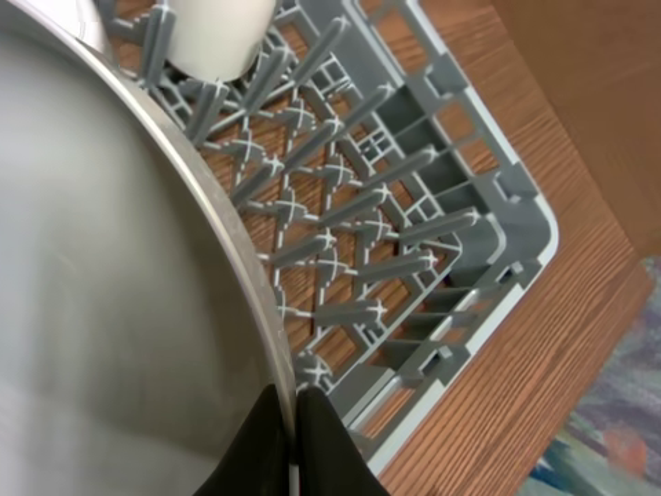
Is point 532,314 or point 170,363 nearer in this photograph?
point 170,363

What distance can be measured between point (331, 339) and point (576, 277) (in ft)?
1.048

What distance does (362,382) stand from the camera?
0.310 m

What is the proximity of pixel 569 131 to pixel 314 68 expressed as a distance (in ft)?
1.172

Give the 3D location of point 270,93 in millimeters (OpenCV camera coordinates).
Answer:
(-47, -120, 342)

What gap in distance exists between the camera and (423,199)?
399mm

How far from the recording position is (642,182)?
52.3 centimetres

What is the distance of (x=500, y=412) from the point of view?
0.425m

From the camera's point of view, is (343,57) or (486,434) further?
(486,434)

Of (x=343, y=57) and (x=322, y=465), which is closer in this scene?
(x=322, y=465)

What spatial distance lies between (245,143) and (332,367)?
17.6 centimetres

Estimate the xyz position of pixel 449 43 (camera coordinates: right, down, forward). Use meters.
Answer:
(0.125, -0.217, 0.483)

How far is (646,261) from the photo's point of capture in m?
0.574

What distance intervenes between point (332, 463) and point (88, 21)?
23.0cm

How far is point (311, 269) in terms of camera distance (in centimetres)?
34.0

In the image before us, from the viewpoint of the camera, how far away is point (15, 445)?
0.386 ft

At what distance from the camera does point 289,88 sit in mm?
354

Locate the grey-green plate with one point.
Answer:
(35, 276)
